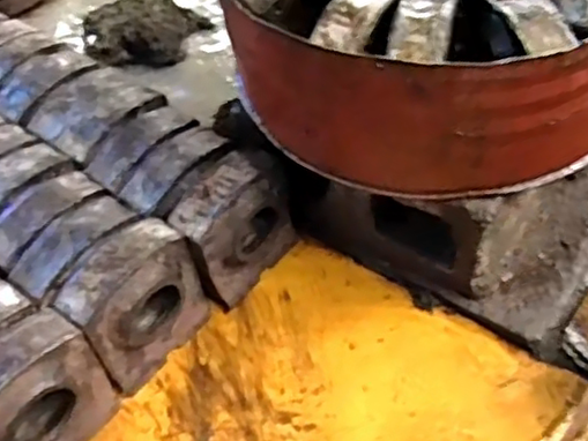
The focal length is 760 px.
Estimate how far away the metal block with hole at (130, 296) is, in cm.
91.1
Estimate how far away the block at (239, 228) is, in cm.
98.8
